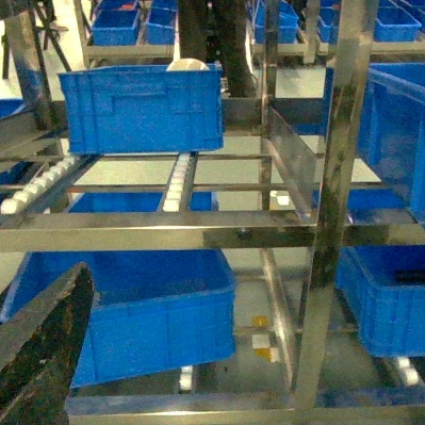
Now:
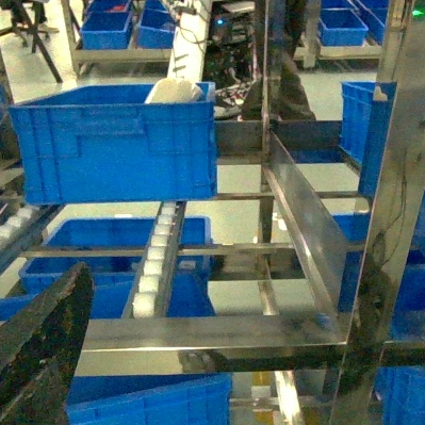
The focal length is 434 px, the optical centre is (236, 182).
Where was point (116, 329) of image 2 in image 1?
[151, 221]
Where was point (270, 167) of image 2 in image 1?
[268, 137]
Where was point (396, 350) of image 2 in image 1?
[353, 231]
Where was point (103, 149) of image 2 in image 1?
[132, 108]
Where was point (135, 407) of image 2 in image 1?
[158, 308]
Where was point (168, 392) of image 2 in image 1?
[184, 298]
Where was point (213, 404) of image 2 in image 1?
[220, 311]
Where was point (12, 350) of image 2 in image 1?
on the gripper
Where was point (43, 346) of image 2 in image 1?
on the gripper
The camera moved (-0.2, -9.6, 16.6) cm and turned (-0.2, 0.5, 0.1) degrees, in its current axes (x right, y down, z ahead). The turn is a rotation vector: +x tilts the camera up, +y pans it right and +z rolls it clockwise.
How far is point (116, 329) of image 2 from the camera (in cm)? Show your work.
In image 1: (151, 221)
Lens distortion: small
Corrected for the turn = (151, 221) rotated by (0.2, -0.5, -0.1) degrees = (147, 220)
Shift in y = 220 - 329 = -109 px
Pixels from centre = 220 - 182 = 38 px
Depth = (focal length * move down - pixels from centre * move ahead) / shift = (434 * (-9.6) - 38 * 16.6) / (-109) = (-4166.4 - 630.8) / (-109) = -4797.2 / (-109) = 44.0 cm
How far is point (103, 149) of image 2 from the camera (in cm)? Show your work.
In image 1: (132, 108)
Lens distortion: small
Corrected for the turn = (132, 108) rotated by (0.2, -0.5, -0.1) degrees = (128, 106)
Shift in y = 106 - 149 = -43 px
Pixels from centre = 106 - 182 = -76 px
Depth = (focal length * move down - pixels from centre * move ahead) / shift = (434 * (-9.6) - (-76) * 16.6) / (-43) = (-4166.4 - (-1261.6)) / (-43) = -2904.8 / (-43) = 67.6 cm
